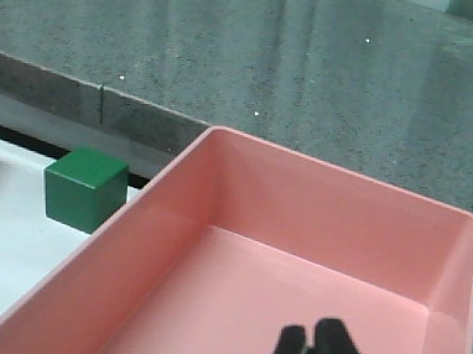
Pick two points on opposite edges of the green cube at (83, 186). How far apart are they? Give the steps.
Actual size ≈ 6.7 cm
Opposite edges: (69, 225), (97, 153)
Apparent size = √((97 - 69)² + (225 - 153)²) = 77 px
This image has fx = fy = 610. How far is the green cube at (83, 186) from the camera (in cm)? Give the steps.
Depth = focal length × actual size / apparent size = 610 × 6.7 / 77 = 53.1 cm
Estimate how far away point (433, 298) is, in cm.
52.8
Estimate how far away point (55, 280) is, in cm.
33.9
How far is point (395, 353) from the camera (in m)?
0.486
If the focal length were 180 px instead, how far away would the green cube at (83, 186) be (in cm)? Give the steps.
Depth = focal length × actual size / apparent size = 180 × 6.7 / 77 = 15.7 cm
